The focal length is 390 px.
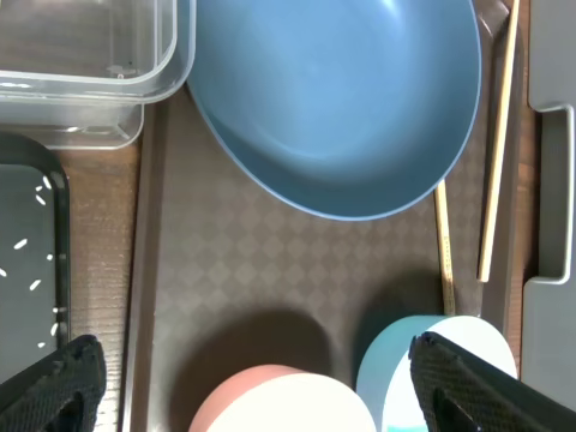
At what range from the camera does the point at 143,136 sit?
0.22 meters

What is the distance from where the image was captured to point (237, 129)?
0.24 meters

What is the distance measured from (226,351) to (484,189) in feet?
0.83

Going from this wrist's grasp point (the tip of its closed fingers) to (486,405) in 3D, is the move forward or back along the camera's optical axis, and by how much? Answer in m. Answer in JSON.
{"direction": "back", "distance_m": 0.030}

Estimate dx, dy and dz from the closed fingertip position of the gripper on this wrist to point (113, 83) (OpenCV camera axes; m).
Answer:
(-0.046, -0.076, 0.025)

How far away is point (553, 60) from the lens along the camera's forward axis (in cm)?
35.0

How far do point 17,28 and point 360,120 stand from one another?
0.22 m

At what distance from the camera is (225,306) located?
0.24 meters

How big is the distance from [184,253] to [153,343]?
2.20 inches

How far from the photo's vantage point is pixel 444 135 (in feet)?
0.88

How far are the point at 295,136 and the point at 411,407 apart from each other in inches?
8.70

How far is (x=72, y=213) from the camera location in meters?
0.20

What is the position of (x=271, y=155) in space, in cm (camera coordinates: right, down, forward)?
(-1.1, -3.9, 25.2)

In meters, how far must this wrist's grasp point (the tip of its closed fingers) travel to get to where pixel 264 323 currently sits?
0.17

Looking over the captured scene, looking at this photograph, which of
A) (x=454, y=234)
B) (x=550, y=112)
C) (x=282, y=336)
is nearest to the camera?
(x=282, y=336)

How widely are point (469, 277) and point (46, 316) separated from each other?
1.028 feet

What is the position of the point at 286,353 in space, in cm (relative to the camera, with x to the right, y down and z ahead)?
(-0.2, 9.3, 26.3)

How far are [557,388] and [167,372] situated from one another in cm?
32.3

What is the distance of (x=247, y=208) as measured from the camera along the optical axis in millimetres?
249

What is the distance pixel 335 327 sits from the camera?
0.28 m

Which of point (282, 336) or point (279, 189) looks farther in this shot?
point (282, 336)

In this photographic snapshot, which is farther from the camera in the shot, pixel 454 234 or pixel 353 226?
pixel 454 234

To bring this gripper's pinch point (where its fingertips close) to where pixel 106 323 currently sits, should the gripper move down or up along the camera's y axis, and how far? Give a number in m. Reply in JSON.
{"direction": "down", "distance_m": 0.027}

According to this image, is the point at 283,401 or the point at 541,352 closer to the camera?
the point at 283,401

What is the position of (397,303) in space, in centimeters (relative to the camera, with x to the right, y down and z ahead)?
(8.3, 6.6, 30.4)

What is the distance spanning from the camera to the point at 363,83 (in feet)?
0.94

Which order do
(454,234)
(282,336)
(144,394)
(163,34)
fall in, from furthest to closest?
(454,234)
(282,336)
(144,394)
(163,34)
